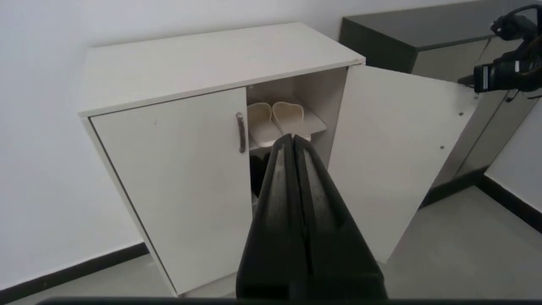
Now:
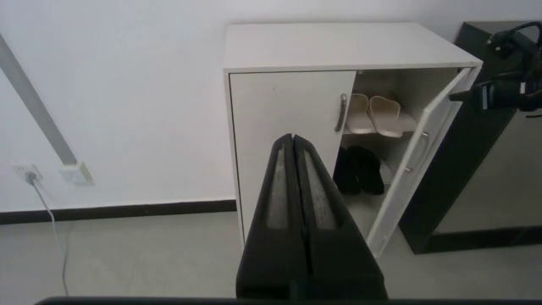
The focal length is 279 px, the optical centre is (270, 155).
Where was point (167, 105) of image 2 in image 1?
[35, 155]
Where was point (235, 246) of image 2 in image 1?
[168, 290]
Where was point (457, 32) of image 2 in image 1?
[339, 28]
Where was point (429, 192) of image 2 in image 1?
hidden
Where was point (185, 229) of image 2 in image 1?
[104, 287]
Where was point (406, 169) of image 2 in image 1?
hidden
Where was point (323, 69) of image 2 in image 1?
[206, 90]
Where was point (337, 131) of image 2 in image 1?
[242, 152]
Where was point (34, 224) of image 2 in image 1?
out of view
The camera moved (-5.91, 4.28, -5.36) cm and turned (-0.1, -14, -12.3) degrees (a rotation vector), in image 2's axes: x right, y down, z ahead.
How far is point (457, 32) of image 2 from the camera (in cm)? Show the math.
Same point in image 1: (339, 28)
Lens distortion: small
Corrected for the turn = (339, 28) rotated by (0.1, 14, 12.3) degrees = (447, 41)
Shift in x = 447 - 457 = -10 px
Pixels from centre = 447 - 270 = 177 px
Depth = (focal length · move right - pixels from centre · move ahead) / shift = (279 · (-5.91) - 177 · (-5.36)) / (-10) = (-1648.89 - (-948.72)) / (-10) = -700.17 / (-10) = 70.0 cm
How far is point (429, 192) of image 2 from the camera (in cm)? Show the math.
Same point in image 1: hidden, so can't triangulate
Estimated depth ≈ 84.8 cm
